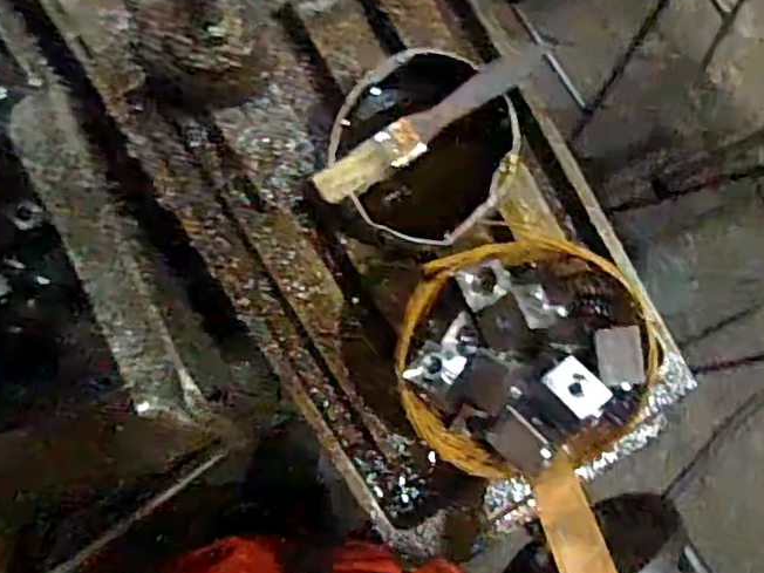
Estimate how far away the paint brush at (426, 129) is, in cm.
41.2
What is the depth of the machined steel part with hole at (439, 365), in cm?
39.8
